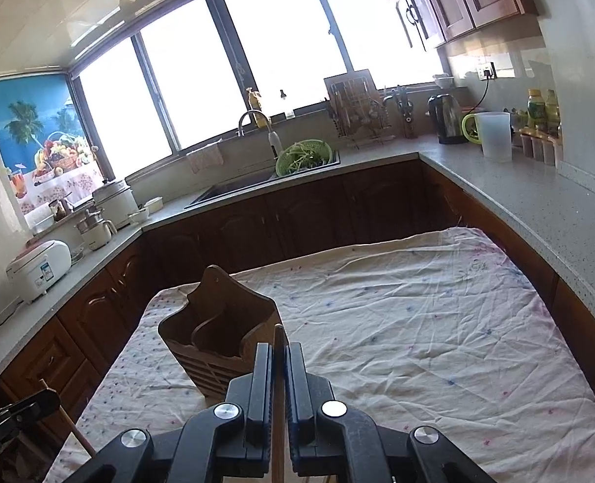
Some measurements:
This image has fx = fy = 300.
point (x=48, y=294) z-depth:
997 mm.
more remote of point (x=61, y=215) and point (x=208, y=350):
Point (x=61, y=215).
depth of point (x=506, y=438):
204 mm.
